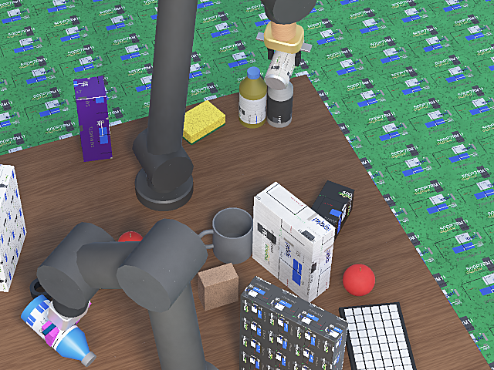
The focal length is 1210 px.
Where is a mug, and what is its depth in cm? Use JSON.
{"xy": [231, 235], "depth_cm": 268.6}
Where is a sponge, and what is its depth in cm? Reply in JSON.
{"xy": [202, 122], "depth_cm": 287.9}
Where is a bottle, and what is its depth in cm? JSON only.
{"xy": [64, 340], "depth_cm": 237.7}
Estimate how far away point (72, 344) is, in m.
2.377
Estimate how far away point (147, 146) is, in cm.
265.6
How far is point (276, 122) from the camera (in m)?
2.907
